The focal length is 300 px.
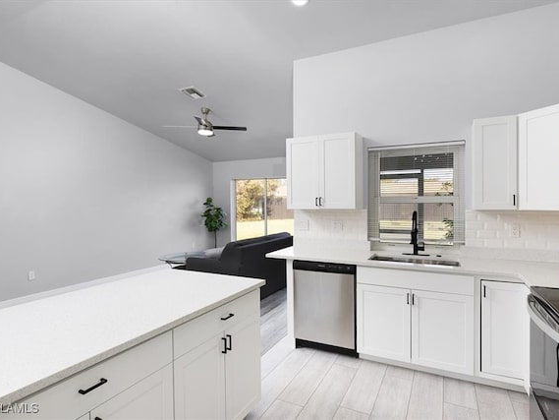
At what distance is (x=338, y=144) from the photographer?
305 centimetres

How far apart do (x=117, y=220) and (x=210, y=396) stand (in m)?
5.18

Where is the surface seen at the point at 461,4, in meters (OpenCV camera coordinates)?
(1.58, -1.78, 2.61)

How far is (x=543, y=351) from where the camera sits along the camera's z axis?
4.00 feet

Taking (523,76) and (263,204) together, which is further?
(263,204)

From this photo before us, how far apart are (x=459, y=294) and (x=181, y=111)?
515cm

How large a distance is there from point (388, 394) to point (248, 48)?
3.69 metres

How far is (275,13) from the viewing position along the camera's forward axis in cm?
286

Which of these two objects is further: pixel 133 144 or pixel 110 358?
pixel 133 144

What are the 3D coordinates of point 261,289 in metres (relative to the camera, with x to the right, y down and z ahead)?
(-0.26, 1.16, 4.42)

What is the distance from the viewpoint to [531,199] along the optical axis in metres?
2.33

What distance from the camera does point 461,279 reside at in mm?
2317

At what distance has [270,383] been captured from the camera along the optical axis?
94.8 inches

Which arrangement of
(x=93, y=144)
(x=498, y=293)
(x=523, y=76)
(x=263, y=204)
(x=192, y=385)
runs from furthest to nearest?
(x=263, y=204) → (x=93, y=144) → (x=523, y=76) → (x=498, y=293) → (x=192, y=385)

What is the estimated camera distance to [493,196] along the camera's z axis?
99.5 inches

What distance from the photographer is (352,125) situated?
3.37m

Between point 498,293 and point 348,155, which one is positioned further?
point 348,155

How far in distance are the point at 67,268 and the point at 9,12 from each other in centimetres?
358

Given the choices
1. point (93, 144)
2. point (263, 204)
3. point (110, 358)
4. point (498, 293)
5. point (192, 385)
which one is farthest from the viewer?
point (263, 204)

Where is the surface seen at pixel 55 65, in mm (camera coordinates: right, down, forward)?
(-3157, -2036, 4335)

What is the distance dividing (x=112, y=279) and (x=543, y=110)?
6.45m

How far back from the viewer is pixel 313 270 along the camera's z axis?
9.36 feet

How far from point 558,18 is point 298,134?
2.53 meters
